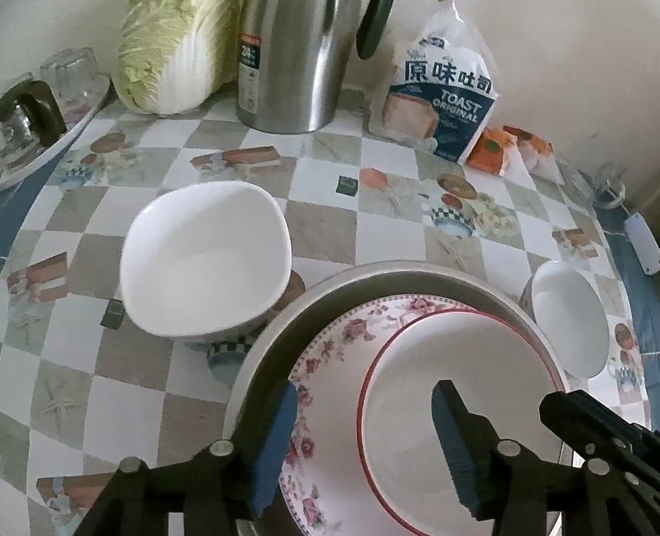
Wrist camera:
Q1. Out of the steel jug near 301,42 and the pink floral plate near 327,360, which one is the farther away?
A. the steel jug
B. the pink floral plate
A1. A.

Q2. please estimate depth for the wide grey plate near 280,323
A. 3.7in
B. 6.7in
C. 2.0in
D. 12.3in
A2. B.

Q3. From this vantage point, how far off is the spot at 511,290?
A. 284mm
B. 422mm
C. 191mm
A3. A.

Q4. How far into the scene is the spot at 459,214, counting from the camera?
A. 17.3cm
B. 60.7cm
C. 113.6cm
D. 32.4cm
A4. D.

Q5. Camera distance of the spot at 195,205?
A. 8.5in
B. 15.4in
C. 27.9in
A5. A.

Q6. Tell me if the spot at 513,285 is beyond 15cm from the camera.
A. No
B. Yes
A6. B.

